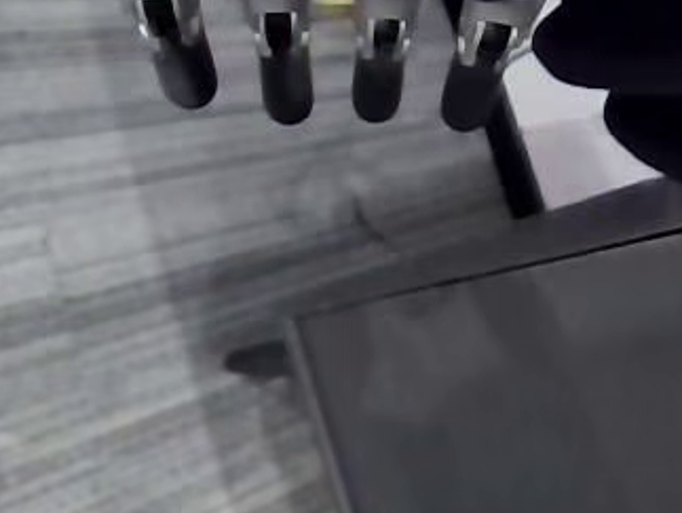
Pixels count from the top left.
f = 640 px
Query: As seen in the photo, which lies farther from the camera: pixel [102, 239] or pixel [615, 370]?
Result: pixel [102, 239]
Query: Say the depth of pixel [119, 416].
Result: 608 mm
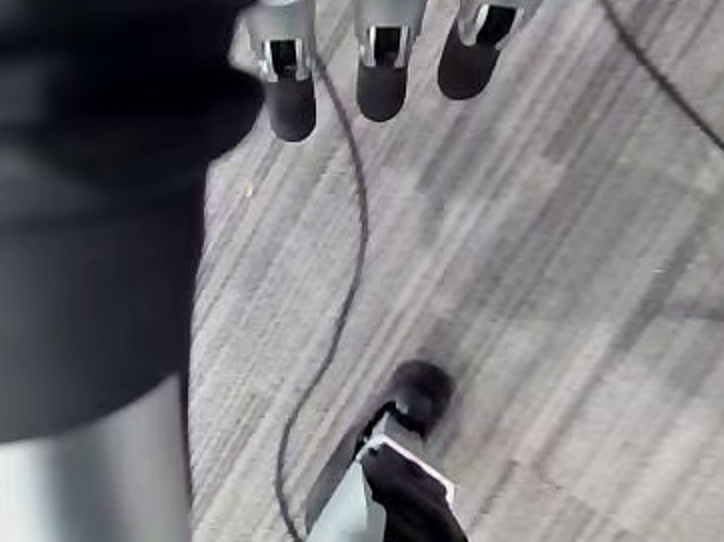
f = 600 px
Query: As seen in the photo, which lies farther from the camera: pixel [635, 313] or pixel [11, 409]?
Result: pixel [635, 313]
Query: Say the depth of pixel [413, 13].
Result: 157 mm
